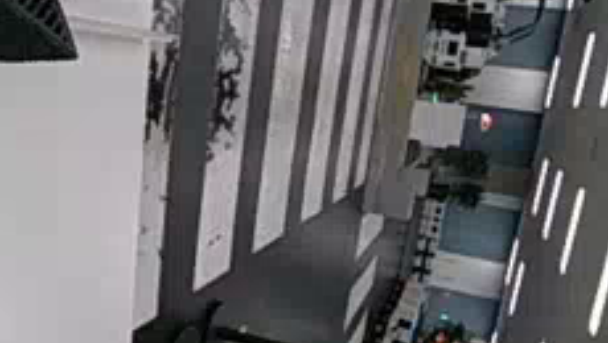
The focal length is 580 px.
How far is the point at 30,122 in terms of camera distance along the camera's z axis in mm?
475

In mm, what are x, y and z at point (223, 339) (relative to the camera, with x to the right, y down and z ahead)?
(-422, 876, 2922)

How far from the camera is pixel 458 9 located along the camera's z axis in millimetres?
8770

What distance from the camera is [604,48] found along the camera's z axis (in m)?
8.810

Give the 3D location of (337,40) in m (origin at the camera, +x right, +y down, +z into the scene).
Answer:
(0.236, -0.961, 4.326)

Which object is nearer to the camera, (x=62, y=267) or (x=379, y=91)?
(x=62, y=267)

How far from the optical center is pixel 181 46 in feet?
7.121

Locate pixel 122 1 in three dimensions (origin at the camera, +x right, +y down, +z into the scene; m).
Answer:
(-0.180, -0.169, 0.573)

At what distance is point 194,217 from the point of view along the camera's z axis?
8.280 feet

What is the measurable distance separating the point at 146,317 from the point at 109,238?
5.818ft

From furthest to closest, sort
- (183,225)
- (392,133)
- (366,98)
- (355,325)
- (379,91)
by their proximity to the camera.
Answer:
(355,325)
(392,133)
(379,91)
(366,98)
(183,225)

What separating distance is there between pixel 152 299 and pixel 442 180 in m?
13.269

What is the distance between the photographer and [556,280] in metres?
8.457

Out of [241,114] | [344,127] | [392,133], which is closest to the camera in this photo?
[241,114]

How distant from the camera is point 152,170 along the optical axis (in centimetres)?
211.0

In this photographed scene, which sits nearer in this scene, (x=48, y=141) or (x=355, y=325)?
(x=48, y=141)

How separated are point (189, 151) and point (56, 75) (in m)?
1.889

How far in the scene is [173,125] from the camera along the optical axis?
220.5cm

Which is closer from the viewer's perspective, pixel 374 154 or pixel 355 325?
pixel 374 154

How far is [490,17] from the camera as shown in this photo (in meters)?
9.296

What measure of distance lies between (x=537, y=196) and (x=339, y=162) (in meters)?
8.429

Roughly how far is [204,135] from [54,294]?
77.98 inches

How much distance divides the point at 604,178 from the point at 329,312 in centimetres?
379.8
